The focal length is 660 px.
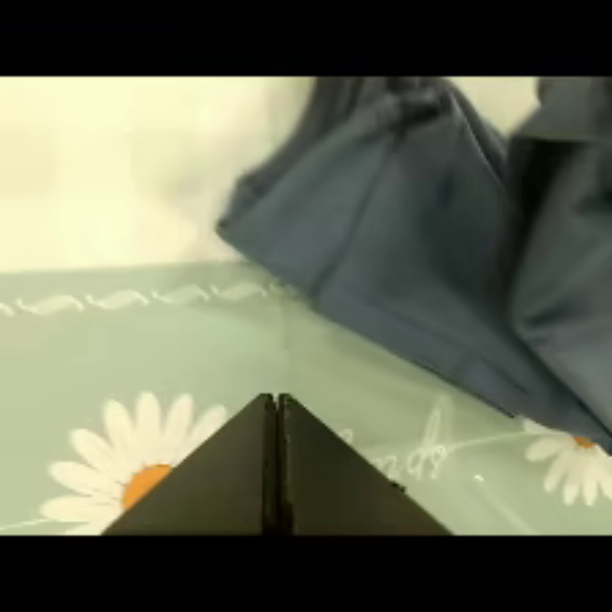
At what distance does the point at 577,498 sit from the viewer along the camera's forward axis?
1.544 feet

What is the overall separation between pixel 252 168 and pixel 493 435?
240 mm

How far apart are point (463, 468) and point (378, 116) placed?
23.5cm

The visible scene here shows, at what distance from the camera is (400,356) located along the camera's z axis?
1.383 ft

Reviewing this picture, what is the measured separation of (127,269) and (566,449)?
33.1cm

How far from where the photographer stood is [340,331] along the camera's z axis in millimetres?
407

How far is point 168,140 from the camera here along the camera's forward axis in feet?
1.215

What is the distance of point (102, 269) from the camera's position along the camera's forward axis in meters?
0.356

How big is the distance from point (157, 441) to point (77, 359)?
2.45 inches

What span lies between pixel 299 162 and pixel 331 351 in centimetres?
11.6

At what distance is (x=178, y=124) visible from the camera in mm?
373

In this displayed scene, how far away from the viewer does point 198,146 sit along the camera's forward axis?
1.235 ft

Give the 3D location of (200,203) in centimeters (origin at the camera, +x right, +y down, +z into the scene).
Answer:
(-4.8, -6.5, 37.6)

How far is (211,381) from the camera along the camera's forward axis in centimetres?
37.6

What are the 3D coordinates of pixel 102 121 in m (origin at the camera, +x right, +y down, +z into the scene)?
(-0.099, -0.106, 0.357)

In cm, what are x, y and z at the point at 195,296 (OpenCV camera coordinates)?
(-5.1, -1.1, 37.4)

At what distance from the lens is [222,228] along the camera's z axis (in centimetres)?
37.8

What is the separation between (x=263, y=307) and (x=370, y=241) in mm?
77
